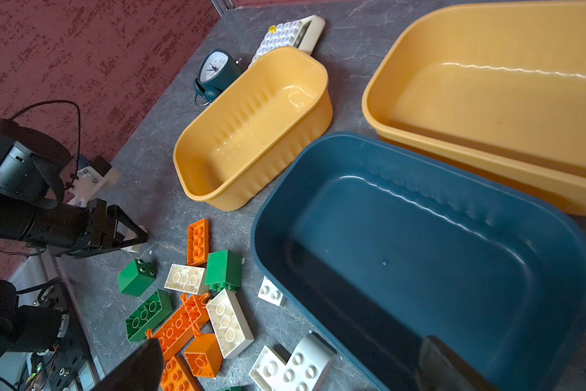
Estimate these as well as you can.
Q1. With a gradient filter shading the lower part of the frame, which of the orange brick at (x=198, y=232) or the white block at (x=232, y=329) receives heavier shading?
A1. the white block

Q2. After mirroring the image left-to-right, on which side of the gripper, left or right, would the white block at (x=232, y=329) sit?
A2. right

